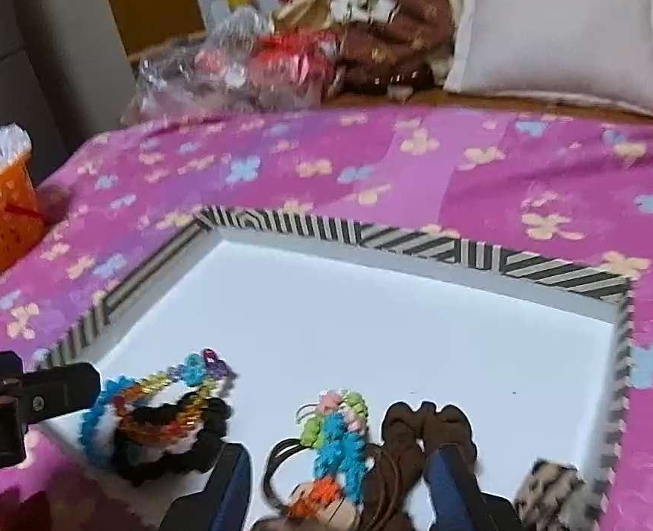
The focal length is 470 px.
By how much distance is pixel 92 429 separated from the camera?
0.827ft

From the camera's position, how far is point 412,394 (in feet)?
0.775

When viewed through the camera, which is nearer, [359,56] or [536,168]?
[536,168]

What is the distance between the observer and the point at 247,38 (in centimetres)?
90.3

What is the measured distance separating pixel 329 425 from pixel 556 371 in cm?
12.8

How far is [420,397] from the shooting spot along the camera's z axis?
0.234 metres

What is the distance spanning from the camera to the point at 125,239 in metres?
0.478

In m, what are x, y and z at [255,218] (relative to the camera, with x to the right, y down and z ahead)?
(-0.057, -0.038, 0.370)

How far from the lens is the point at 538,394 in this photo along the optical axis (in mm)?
219

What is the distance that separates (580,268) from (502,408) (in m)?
0.095

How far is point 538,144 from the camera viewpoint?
44.7 cm

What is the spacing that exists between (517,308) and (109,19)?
150.9cm

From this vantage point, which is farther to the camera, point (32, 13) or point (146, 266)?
point (32, 13)

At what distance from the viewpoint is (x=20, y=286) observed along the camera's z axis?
1.506 ft

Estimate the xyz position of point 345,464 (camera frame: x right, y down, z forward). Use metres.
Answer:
(0.009, 0.089, 0.196)

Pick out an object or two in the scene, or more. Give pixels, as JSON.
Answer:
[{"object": "brown hair tie", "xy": [423, 430]}]

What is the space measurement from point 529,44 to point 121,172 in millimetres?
700
